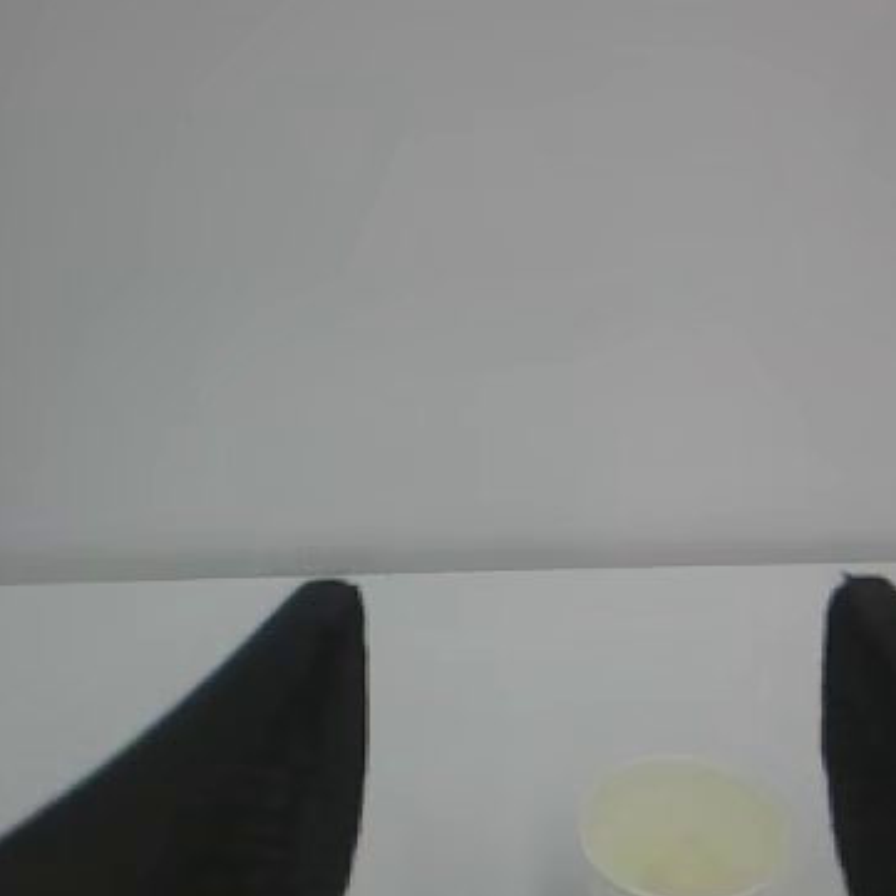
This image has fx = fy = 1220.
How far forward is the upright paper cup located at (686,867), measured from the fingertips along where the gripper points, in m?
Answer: around 0.268 m
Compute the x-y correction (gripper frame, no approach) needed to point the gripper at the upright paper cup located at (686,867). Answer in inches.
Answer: 1.5 in to the right, then 11.2 in down
